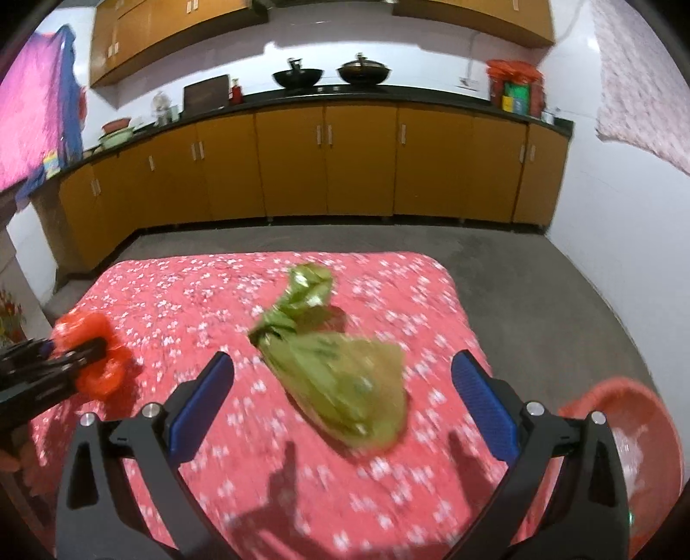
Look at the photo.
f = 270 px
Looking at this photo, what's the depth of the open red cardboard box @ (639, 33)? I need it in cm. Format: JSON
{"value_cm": null}
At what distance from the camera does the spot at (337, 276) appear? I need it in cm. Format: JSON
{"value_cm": 29.0}
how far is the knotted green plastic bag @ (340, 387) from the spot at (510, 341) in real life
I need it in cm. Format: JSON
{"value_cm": 90.4}
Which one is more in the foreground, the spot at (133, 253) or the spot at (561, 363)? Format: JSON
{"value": "spot at (561, 363)"}
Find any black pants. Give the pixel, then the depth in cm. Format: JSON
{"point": null, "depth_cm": null}
